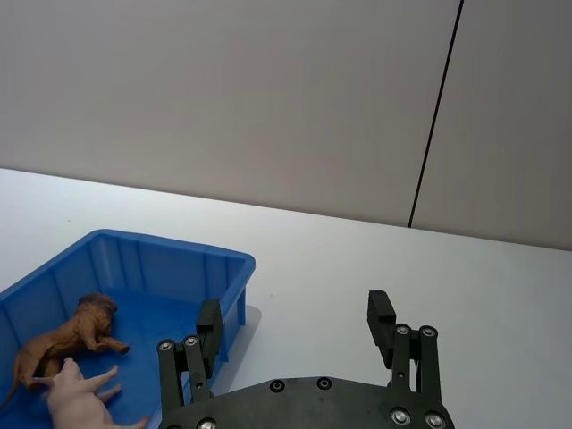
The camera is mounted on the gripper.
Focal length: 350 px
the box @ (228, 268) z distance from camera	35 centimetres.
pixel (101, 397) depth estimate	28 centimetres.
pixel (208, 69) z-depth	52 centimetres.
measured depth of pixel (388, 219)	57 centimetres.
